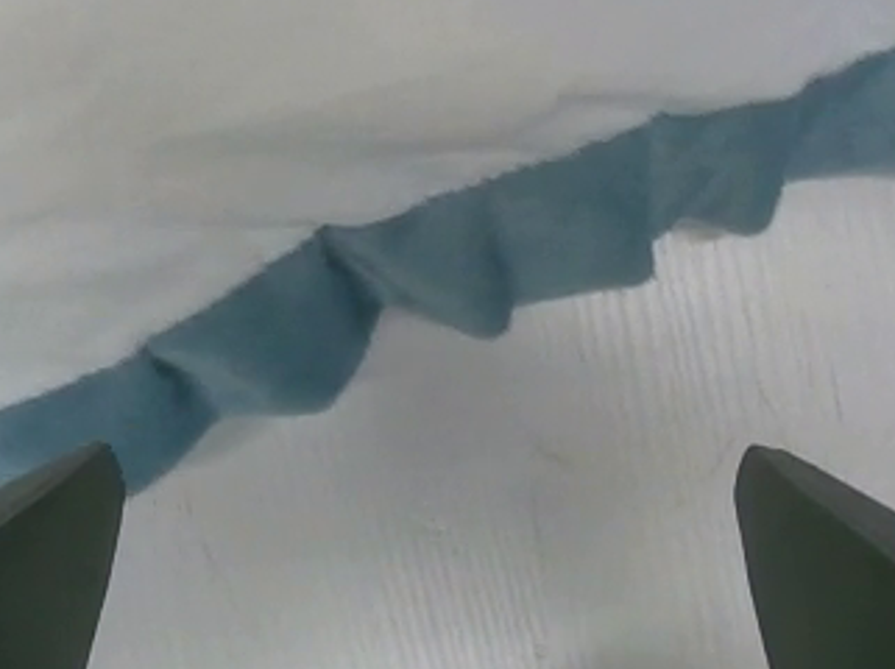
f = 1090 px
How far forward along the gripper's pointing direction does the ruffle at (x=455, y=268) sit relative to the gripper's fingertips, in millimetres?
Answer:
127
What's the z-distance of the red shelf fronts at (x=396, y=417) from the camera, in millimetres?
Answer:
not found
